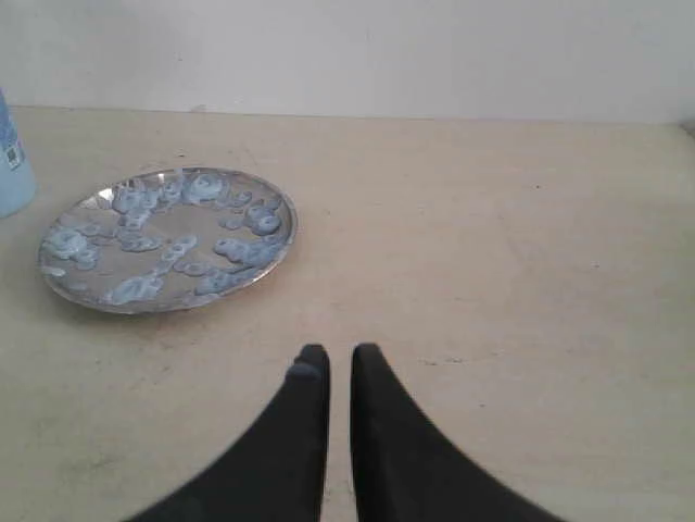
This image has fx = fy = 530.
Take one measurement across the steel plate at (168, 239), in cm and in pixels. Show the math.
Physical span ≈ 19.6 cm
Edges: (37, 253), (294, 226)
Apparent span = √((294 − 37)² + (253 − 226)²) = 258 px
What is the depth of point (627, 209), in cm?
49.6
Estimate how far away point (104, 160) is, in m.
0.567
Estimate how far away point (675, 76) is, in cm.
60.2
